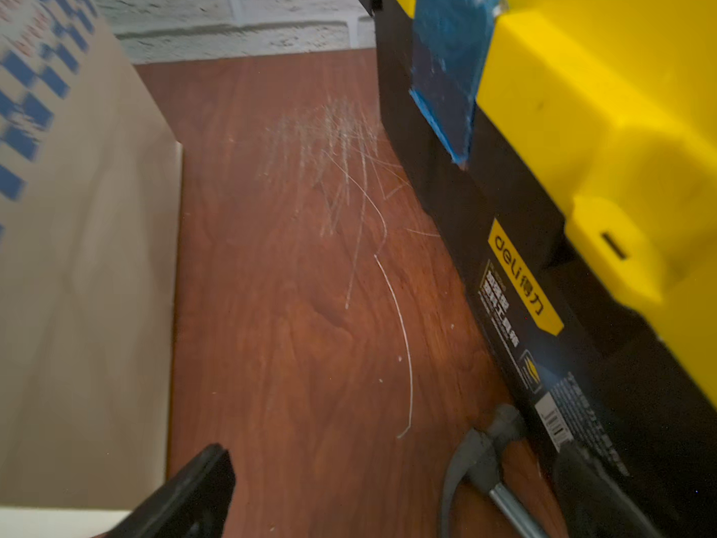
Operator: Give the distance from the end effector fingertips to the yellow-and-black toolbox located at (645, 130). Don't use digits.
Robot: Nine centimetres.
Operator: Could you work out the full three-part move from my fingertips to the checkered bag located at (52, 153)? Don't use digits.
Robot: Left sixteen centimetres, then up six centimetres, then forward ten centimetres.
